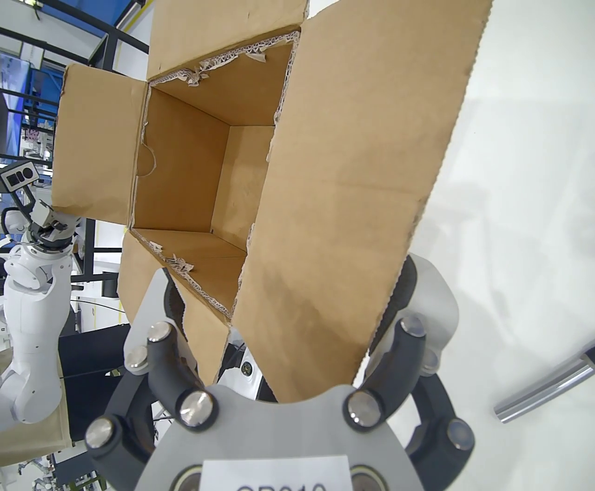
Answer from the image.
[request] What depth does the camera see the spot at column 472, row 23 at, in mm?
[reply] roughly 74 mm
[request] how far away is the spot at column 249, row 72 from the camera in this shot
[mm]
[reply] roughly 221 mm
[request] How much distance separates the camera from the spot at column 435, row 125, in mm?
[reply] roughly 83 mm
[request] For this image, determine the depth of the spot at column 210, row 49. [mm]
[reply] roughly 211 mm
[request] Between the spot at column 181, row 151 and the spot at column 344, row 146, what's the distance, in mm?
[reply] roughly 372 mm
